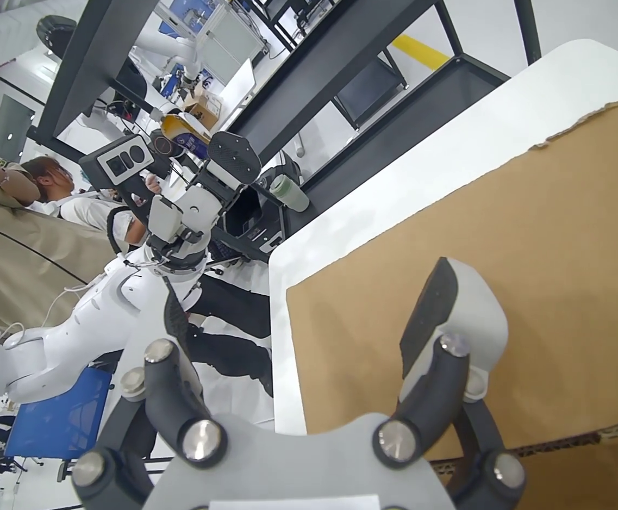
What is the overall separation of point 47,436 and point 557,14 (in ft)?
9.26

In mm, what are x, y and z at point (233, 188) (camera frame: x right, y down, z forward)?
(-84, -69, 290)

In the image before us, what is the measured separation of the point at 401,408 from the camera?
6.6 cm

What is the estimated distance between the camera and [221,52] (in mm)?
2654

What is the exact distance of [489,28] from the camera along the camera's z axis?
4.020 feet

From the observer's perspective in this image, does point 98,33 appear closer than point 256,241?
Yes

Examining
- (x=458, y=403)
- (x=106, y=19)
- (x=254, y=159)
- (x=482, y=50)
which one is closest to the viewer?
(x=458, y=403)

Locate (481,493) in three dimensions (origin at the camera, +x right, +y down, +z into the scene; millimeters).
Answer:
(42, 58, 60)

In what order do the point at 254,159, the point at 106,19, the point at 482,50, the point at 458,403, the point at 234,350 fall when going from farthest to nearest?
the point at 482,50 → the point at 234,350 → the point at 106,19 → the point at 254,159 → the point at 458,403

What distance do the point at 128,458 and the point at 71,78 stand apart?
569 mm

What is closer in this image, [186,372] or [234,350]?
[186,372]

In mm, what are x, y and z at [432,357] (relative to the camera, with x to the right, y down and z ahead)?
(34, 29, 72)

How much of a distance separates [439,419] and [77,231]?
0.90m

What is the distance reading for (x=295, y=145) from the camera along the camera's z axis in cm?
166.7

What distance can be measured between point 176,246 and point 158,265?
0.153 ft

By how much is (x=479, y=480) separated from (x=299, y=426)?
0.33 m

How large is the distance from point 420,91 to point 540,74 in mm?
563

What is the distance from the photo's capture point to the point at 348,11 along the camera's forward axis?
56.9cm

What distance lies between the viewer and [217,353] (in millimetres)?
906

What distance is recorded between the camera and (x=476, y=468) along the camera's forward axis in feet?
0.22

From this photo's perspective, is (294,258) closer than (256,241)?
Yes

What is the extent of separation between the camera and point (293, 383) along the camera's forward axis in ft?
1.23

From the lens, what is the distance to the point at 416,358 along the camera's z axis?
83 millimetres
